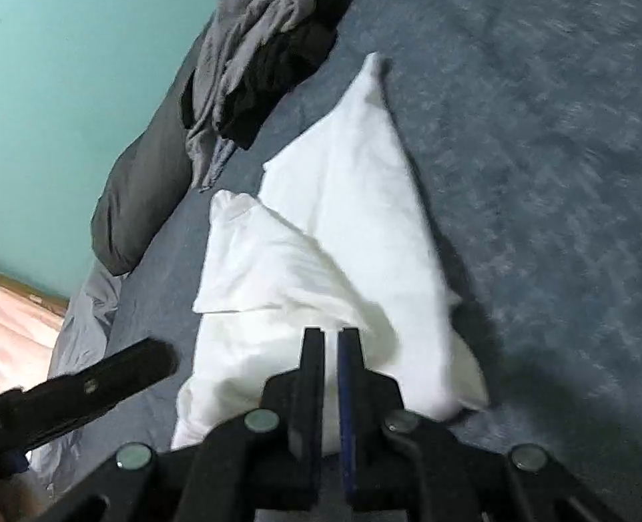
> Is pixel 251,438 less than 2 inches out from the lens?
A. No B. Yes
A. No
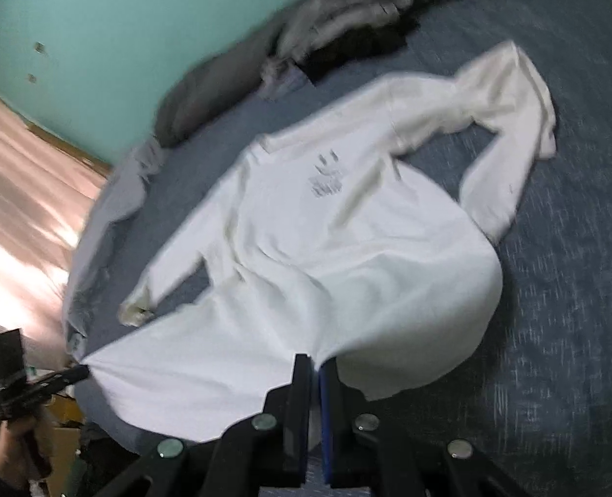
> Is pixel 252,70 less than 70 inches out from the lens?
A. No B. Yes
B. Yes
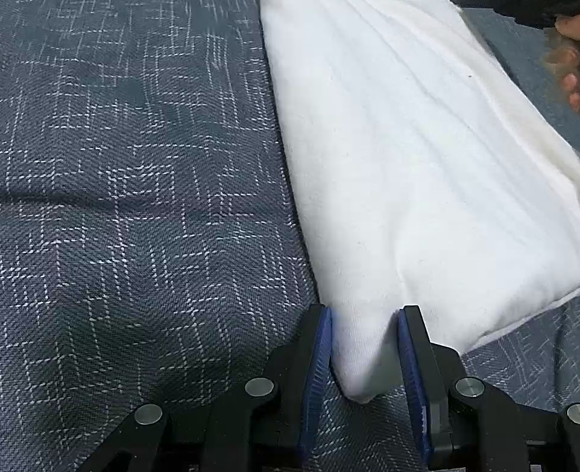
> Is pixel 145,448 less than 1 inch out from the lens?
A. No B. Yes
A. No
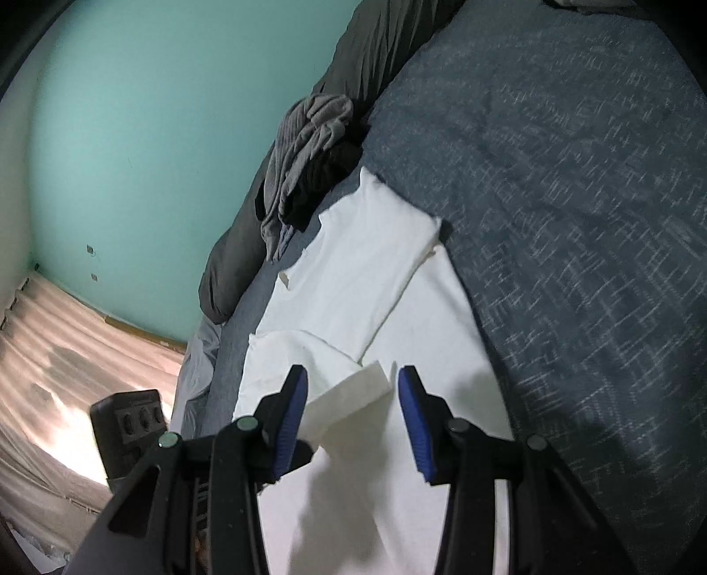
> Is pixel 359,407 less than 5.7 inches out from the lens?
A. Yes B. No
B. No
